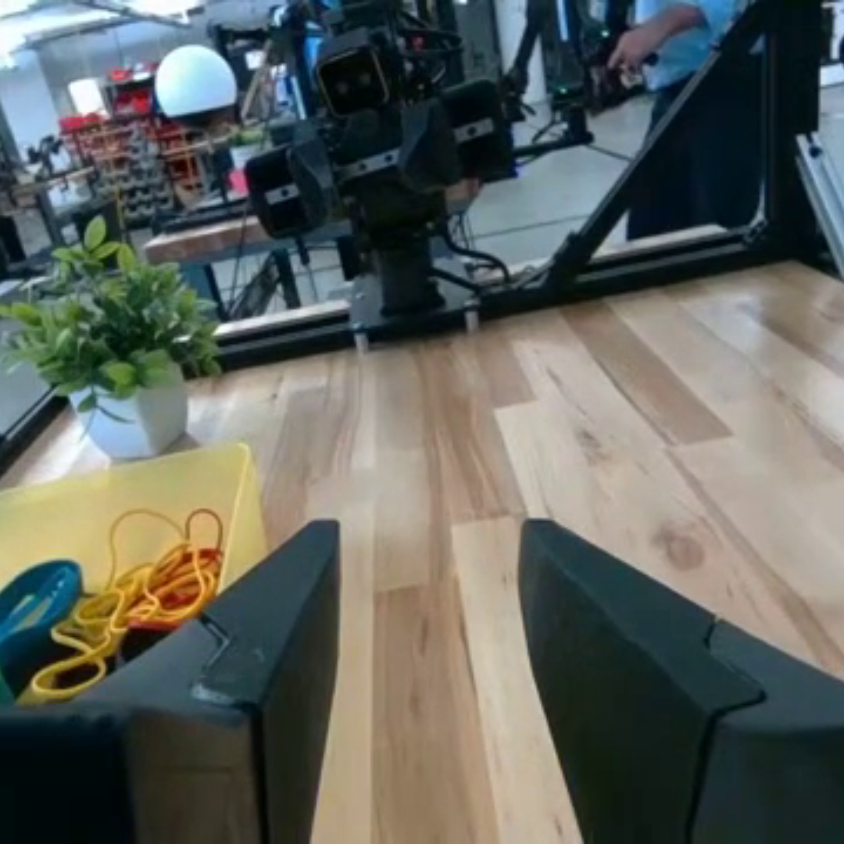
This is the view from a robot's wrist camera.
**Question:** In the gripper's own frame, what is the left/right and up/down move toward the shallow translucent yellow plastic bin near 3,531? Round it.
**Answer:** left 23 centimetres / down 15 centimetres

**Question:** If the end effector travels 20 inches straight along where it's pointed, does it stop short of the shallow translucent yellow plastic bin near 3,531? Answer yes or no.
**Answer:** no

